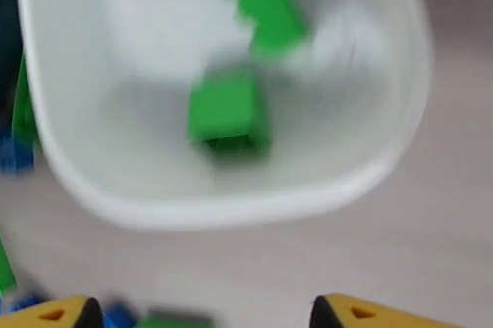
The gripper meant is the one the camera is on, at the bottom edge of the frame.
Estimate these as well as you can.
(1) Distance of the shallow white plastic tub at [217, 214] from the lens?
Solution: About 14.8 centimeters.
